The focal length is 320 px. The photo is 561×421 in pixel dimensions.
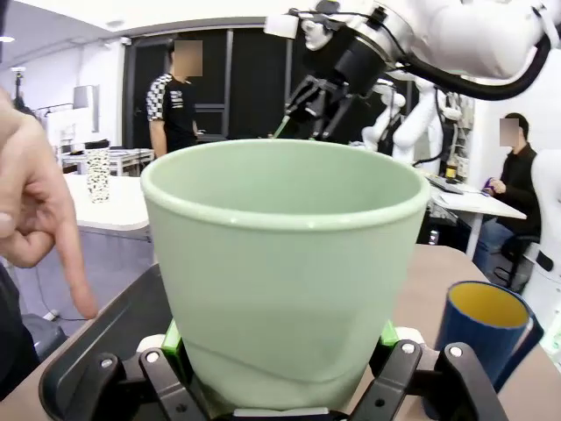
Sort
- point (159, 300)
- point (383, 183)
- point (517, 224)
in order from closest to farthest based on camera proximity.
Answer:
point (383, 183)
point (159, 300)
point (517, 224)

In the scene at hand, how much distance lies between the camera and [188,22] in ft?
12.427

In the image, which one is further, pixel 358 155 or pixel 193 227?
pixel 358 155

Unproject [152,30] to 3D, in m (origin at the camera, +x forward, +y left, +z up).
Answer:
(3.929, 1.913, 2.807)

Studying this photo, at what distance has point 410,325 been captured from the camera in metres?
0.372

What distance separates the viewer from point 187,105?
1.852 metres

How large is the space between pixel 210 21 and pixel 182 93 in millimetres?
2825

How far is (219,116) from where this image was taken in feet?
14.382

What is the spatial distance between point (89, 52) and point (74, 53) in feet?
1.182

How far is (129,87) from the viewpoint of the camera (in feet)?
13.800

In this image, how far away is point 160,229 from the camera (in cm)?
7.2

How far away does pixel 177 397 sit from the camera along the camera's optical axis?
77mm

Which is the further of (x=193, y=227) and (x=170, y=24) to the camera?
(x=170, y=24)

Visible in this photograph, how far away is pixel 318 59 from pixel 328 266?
1.100 feet

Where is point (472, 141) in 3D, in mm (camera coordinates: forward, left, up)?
(4005, -2870, 1115)

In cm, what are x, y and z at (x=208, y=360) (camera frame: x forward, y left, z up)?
(8.7, 2.1, -4.3)

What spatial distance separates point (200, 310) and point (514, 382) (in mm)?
365

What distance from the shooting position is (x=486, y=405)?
64 millimetres

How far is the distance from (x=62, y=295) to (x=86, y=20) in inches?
160.31

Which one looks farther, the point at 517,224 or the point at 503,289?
the point at 517,224

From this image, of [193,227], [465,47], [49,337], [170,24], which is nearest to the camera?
[193,227]

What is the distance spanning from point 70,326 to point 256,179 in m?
1.957

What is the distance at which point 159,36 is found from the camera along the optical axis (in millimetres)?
3992
